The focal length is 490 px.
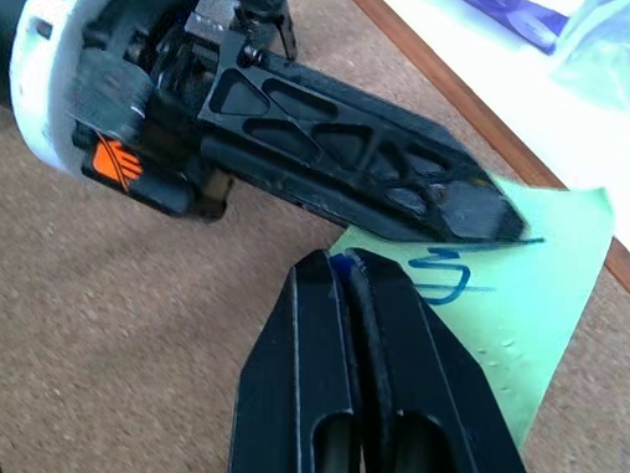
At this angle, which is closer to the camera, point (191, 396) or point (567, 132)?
point (191, 396)

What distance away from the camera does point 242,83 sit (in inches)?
4.34

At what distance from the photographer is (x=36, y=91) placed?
0.10m

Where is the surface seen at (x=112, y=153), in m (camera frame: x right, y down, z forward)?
(-0.047, -0.019, 0.112)

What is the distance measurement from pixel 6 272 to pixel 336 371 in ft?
0.55

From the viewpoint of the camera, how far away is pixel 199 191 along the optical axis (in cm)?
11.8

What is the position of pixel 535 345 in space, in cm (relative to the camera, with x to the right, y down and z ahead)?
(4.9, 2.4, 11.1)

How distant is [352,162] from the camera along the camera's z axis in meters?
0.11

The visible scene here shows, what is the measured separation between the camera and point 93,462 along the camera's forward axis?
0.514ft

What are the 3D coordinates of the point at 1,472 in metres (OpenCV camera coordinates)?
(-0.100, 0.075, 0.150)

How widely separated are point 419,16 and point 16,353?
299 mm

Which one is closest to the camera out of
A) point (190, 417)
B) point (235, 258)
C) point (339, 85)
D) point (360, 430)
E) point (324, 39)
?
point (360, 430)

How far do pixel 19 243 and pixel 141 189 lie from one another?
10.4 centimetres

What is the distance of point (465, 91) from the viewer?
0.941ft

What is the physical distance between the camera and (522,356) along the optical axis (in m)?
0.11

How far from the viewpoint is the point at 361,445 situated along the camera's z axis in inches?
2.49

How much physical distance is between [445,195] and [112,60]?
8.1 centimetres

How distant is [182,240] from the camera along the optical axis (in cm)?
20.1

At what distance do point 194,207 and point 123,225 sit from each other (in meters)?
0.09

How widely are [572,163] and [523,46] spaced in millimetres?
96

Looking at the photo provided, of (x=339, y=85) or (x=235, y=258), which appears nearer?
(x=339, y=85)

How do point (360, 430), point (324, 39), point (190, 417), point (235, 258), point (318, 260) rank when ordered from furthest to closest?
point (324, 39), point (235, 258), point (190, 417), point (318, 260), point (360, 430)
